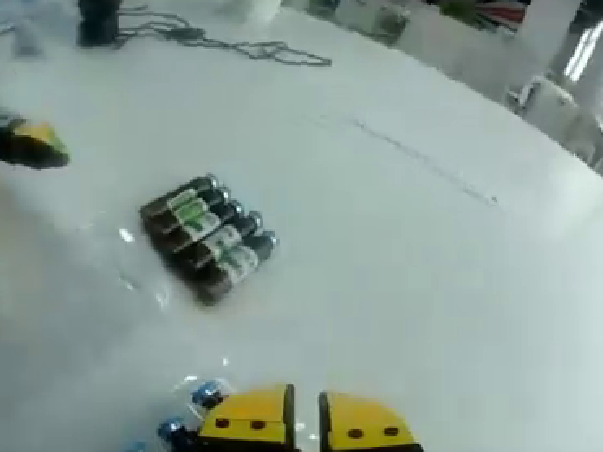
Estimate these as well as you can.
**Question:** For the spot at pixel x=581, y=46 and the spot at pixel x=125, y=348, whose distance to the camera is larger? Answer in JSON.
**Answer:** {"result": "spot at pixel x=581, y=46"}

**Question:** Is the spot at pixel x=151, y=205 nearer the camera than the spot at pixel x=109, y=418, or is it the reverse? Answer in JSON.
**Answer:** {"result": "spot at pixel x=109, y=418"}

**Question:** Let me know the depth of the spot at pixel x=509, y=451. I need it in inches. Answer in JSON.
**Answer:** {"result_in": 6.2}

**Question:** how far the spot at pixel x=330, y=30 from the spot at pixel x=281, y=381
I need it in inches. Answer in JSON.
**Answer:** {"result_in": 37.6}

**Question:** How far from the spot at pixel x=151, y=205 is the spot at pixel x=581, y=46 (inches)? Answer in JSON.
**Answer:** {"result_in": 197.3}

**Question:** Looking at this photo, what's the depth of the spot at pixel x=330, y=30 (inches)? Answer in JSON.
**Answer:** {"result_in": 34.4}

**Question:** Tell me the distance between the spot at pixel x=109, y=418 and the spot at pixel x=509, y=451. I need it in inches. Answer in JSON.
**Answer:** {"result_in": 9.4}

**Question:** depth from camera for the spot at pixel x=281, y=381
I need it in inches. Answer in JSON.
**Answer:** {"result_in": 7.0}

